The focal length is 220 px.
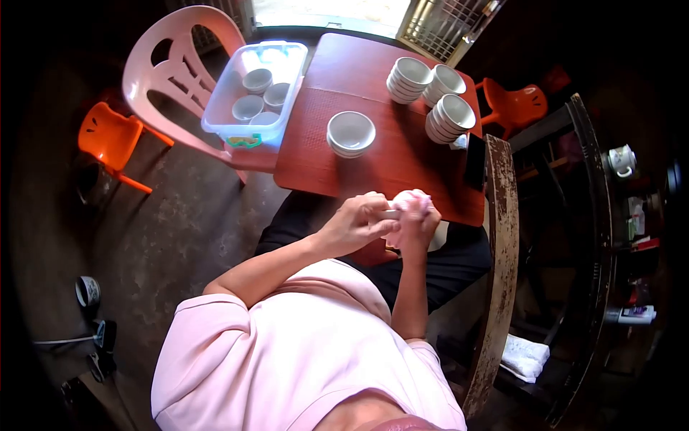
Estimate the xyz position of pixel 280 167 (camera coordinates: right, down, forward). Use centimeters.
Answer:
(-15.2, -11.2, 50.1)

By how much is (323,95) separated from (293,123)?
0.121 metres

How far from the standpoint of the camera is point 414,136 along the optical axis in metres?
0.562

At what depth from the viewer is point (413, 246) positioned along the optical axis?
30.4cm

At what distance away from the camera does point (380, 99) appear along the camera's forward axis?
0.561 meters

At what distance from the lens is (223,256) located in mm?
973

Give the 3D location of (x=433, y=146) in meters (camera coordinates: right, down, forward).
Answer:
(0.247, -0.187, 0.560)

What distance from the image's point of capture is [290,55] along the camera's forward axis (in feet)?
1.751

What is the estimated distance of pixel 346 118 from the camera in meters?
0.451

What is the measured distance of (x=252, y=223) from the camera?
41.19 inches

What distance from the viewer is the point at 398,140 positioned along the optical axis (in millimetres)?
554

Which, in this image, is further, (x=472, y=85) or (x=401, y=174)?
(x=472, y=85)

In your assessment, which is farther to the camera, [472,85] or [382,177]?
[472,85]

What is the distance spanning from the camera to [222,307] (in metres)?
0.236

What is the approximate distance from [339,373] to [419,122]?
614mm

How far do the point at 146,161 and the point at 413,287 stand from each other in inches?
63.45

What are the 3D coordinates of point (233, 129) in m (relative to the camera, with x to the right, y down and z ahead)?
(-0.264, -0.202, 0.448)

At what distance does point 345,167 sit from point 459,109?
326mm

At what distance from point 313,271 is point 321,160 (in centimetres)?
26.2

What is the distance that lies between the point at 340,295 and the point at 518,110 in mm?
1508
